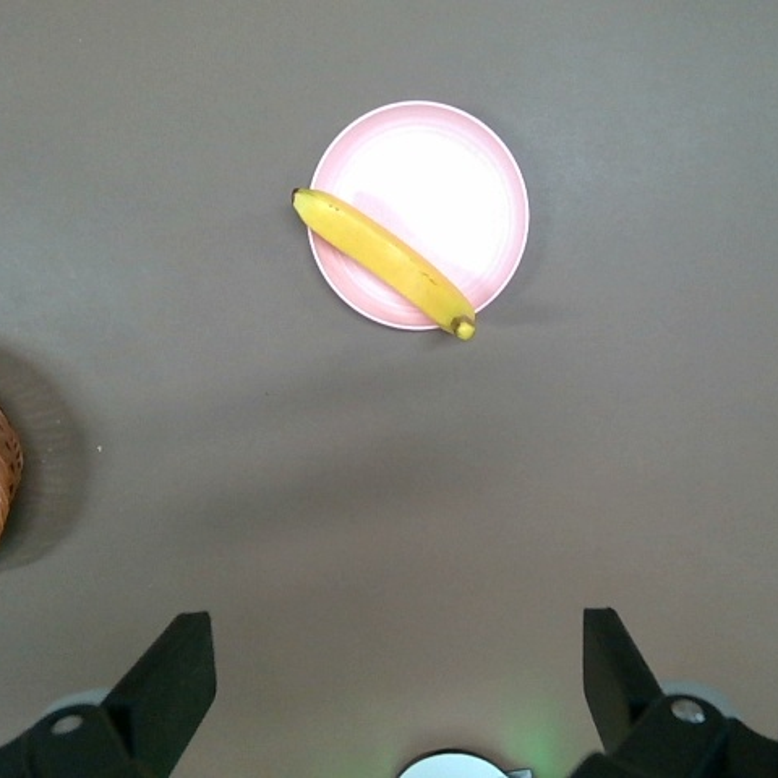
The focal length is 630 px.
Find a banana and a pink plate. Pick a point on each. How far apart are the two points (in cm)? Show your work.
Banana: at (350, 230), depth ≈ 53.4 cm
Pink plate: at (420, 166), depth ≈ 55.9 cm
Gap across the image ≈ 8.7 cm
Depth gap = 55.9 − 53.4 = 2.5 cm
Straight-line distance = √(gap across the image² + depth gap²) = √(8.7² + 2.5²) = 9.1 cm
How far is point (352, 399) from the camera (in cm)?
61.3
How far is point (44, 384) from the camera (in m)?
0.61
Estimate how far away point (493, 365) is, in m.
0.60
